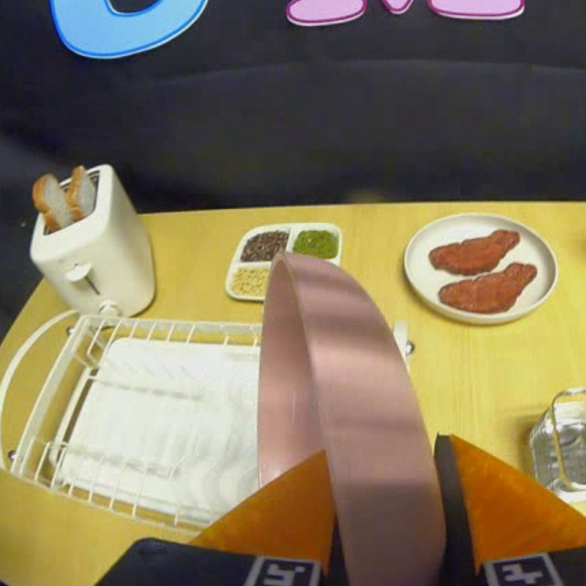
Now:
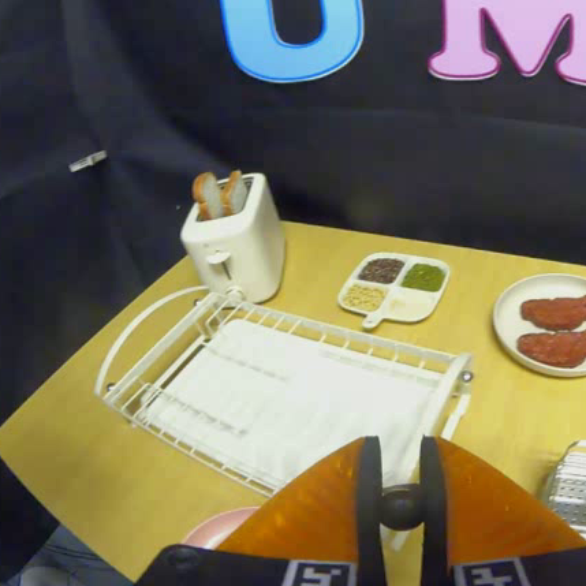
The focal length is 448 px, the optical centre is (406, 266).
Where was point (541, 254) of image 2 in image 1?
[433, 197]
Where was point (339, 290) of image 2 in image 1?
[224, 279]
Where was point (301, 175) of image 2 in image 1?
[153, 158]
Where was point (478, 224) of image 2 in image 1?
[354, 180]
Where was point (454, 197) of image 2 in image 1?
[323, 155]
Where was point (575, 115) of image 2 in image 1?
[450, 49]
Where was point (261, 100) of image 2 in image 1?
[97, 81]
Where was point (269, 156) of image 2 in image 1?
[114, 143]
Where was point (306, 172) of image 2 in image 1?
[159, 154]
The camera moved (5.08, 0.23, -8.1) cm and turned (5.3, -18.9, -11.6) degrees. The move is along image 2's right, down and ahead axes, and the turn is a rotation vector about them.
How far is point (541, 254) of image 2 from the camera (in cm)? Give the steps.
Match in image 1: (433, 197)
Lens distortion: too large to triangulate
Estimated depth ≈ 81.3 cm
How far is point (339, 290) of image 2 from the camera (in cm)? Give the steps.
Match in image 1: (224, 279)
Lens distortion: too large to triangulate
Estimated depth ≈ 71.1 cm
